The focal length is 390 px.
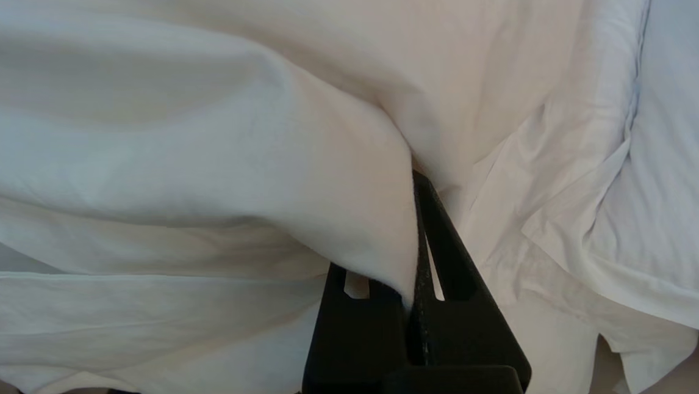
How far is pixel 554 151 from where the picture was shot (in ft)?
1.670

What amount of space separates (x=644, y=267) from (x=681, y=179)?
4.63 inches

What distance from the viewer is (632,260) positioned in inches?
17.35

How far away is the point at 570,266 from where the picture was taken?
0.462 metres

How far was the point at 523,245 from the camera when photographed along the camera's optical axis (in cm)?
46.6

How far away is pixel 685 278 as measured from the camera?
1.384ft

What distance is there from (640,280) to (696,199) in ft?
0.374

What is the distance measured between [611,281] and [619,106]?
0.829ft

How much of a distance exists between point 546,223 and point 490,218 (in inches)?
3.03

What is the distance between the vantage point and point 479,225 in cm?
44.5

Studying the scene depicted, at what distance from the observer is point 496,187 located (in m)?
0.458

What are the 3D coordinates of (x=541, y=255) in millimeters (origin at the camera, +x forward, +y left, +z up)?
(466, -233, -70)

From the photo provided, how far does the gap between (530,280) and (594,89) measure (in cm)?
28.6

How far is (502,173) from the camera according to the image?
0.463 m

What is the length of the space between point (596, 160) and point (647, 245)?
0.416 feet

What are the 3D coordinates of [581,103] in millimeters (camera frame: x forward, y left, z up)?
(526, -319, 128)

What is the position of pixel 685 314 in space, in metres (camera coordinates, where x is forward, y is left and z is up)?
(0.431, -0.383, -0.134)

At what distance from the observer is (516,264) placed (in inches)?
18.39
